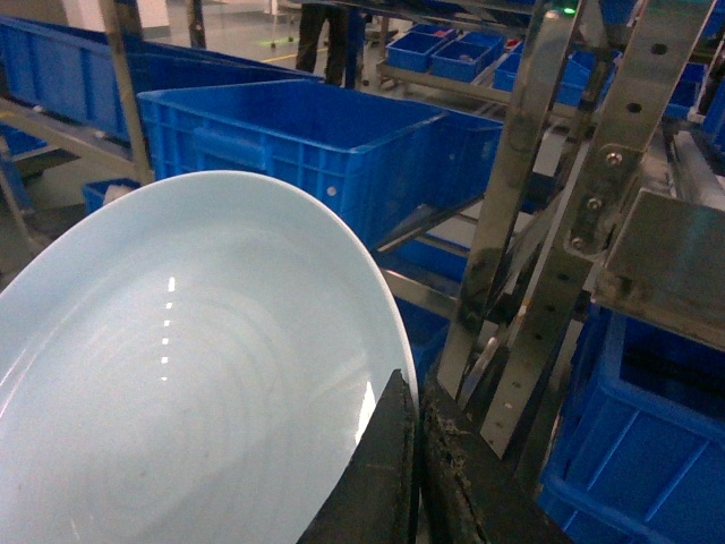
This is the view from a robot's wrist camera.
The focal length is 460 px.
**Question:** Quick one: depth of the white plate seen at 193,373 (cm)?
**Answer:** 14.7 centimetres

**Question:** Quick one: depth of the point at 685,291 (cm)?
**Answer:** 35.8 centimetres

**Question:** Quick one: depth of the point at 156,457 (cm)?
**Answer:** 13.7 centimetres

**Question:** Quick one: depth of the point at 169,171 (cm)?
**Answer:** 66.7 centimetres

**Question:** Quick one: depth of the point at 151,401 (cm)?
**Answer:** 14.8 centimetres

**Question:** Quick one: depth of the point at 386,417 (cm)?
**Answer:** 8.1 centimetres

